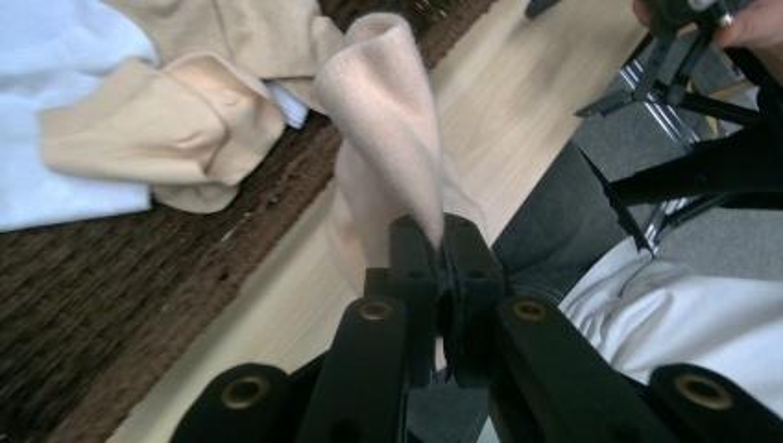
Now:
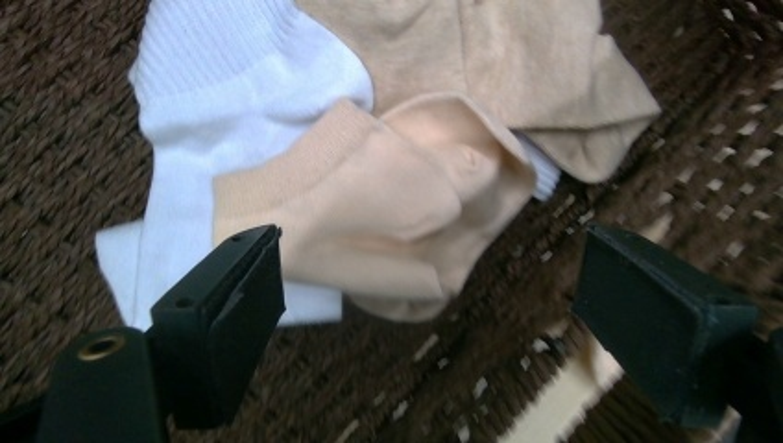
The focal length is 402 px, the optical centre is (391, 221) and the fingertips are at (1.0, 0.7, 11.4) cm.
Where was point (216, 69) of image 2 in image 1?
[32, 35]
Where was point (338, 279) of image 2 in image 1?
[135, 173]
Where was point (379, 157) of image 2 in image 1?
[159, 94]
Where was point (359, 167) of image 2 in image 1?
[145, 101]
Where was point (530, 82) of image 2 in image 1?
[272, 47]
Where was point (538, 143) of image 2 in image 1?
[286, 88]
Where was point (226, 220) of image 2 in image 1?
[50, 139]
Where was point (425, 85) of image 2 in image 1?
[195, 49]
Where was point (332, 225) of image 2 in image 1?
[128, 139]
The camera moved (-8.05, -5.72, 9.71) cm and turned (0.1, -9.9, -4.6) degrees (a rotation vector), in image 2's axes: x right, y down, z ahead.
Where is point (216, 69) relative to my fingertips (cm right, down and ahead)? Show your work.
Match in image 1: (32, 35)
Lens distortion: small
Without the rotation = (32, 35) rotated by (-0.1, 9.9, 4.6) degrees = (155, 36)
Parallax in x = 155 - 216 = -61 px
Pixels from centre = 155 - 391 = -236 px
Depth = (focal length · move right - pixels from centre · move ahead) / parallax = (402 · (-8.05) - (-236) · 9.71) / (-61) = (-3236.1 - (-2291.56)) / (-61) = -944.54 / (-61) = 15.5 cm
Right of the camera = (x - centre x) · depth / focal length = (216 - 391) · 15.5 / 402 = -6.7 cm
Down from the camera = (y - centre y) · depth / focal length = (69 - 221) · 15.5 / 402 = -5.9 cm
Offset = (right, down, depth) - fingertips = (-6.7, -5.9, 15.5) - (1.0, 0.7, 11.4) = (-7.7, -6.6, 4.1) cm
Would closing now pinch that exact spot? no
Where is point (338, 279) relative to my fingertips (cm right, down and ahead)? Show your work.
Match in image 1: (135, 173)
Lens distortion: small
Without the rotation = (135, 173) rotated by (-0.1, 9.9, 4.6) degrees = (228, 162)
Parallax in y = 162 - 279 = -117 px
Pixels from centre = 162 - 221 = -59 px
Depth = (focal length · move down - pixels from centre · move ahead) / parallax = (402 · (-5.72) - (-59) · 9.71) / (-117) = (-2299.44 - (-572.89)) / (-117) = -1726.55 / (-117) = 14.8 cm
Right of the camera = (x - centre x) · depth / focal length = (338 - 391) · 14.8 / 402 = -2.0 cm
Down from the camera = (y - centre y) · depth / focal length = (279 - 221) · 14.8 / 402 = 2.1 cm
Offset = (right, down, depth) - fingertips = (-2.0, 2.1, 14.8) - (1.0, 0.7, 11.4) = (-3.0, 1.4, 3.4) cm
Would closing now pinch that exact spot? no
